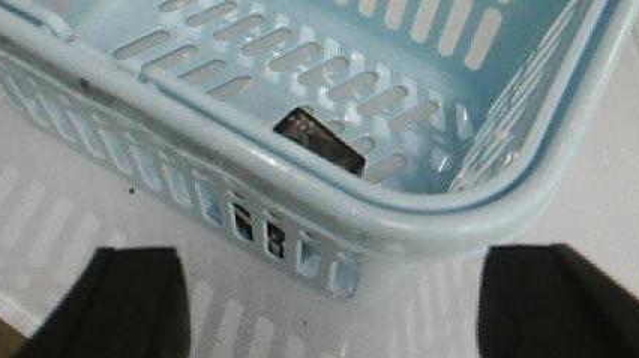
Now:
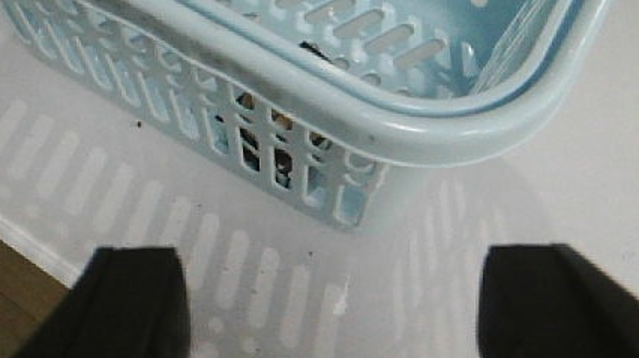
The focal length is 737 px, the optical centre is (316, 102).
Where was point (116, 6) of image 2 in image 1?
[106, 99]
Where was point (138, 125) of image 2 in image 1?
[131, 191]
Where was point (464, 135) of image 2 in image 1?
[456, 233]
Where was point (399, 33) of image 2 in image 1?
[394, 95]
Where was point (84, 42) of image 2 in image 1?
[76, 116]
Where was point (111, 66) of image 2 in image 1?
[103, 138]
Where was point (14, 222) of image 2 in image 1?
[4, 294]
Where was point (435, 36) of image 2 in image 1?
[430, 97]
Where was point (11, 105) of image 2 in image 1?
[3, 172]
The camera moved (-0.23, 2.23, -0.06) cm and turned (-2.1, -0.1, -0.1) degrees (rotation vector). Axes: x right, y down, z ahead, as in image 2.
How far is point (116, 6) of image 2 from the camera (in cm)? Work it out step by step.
Match in image 1: (106, 99)
Lens distortion: small
Without the rotation = (106, 99) rotated by (2.1, 0.1, 0.1) degrees = (107, 72)
Shift in y = 72 − 6 = 66 px
Pixels from centre = 72 − 102 = -30 px
Depth = (focal length × move down − pixels from centre × move ahead) / shift = (737 × 2.23 − (-30) × (-0.06)) / 66 = (1643.51 − 1.8) / 66 = 1641.71 / 66 = 24.9 cm
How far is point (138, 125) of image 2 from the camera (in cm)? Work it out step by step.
Match in image 1: (131, 191)
Lens distortion: small
Without the rotation = (131, 191) rotated by (2.1, 0.1, 0.1) degrees = (133, 163)
Shift in y = 163 − 125 = 38 px
Pixels from centre = 163 − 102 = 61 px
Depth = (focal length × move down − pixels from centre × move ahead) / shift = (737 × 2.23 − 61 × (-0.06)) / 38 = (1643.51 − (-3.66)) / 38 = 1647.17 / 38 = 43.3 cm
